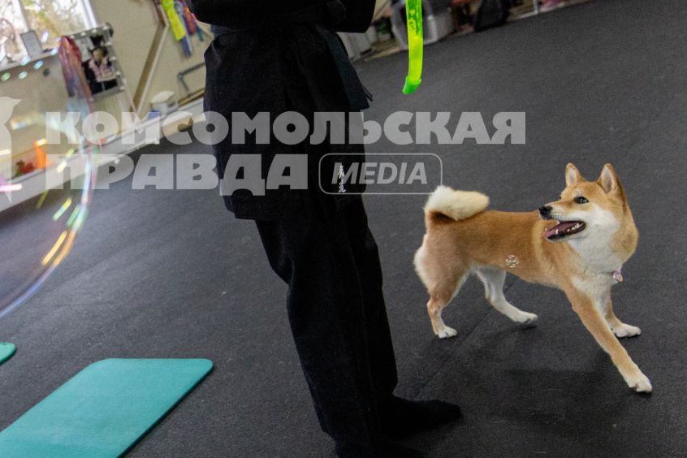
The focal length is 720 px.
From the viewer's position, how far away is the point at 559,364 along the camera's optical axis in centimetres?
233

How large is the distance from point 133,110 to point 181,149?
2.12 metres

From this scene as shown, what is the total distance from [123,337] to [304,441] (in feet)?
4.84

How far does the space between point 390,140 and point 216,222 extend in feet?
6.27

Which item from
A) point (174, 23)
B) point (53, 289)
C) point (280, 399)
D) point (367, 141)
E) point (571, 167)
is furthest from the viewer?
point (174, 23)

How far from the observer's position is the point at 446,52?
9768mm

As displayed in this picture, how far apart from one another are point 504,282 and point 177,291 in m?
1.82

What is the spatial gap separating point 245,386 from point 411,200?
2077 mm

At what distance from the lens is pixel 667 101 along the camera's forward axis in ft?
14.9

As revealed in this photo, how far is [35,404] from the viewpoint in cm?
287

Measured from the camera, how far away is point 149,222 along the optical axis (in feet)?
17.9

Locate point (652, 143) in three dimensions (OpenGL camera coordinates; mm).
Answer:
(1504, 455, -3924)

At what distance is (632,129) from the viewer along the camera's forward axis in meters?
4.23

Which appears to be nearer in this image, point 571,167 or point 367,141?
point 571,167

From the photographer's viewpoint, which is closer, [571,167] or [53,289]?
[571,167]

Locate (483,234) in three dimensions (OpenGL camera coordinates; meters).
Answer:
(0.40, 0.00, -2.30)

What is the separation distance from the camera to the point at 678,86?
4738 millimetres

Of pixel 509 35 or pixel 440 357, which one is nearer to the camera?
pixel 440 357

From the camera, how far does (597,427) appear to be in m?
2.00

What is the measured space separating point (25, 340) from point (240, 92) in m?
2.77

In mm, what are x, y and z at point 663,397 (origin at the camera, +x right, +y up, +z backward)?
(779, -409, -2052)

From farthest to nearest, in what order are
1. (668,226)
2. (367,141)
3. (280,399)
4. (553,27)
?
(553,27) → (367,141) → (668,226) → (280,399)

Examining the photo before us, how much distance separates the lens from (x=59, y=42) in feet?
11.5
